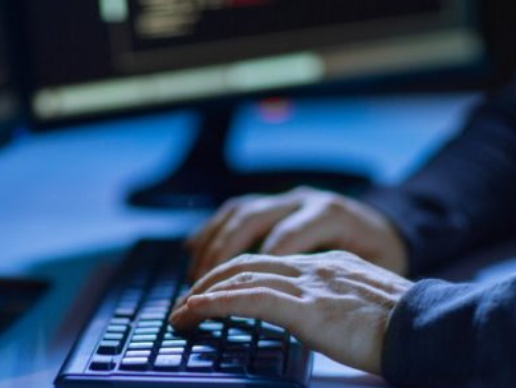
What's the length of the vector from the black keyboard located at 170,352 to the monitor stand located at 231,182?
0.55 m

How long do you think the monitor stand located at 231,182 is?
0.24 m

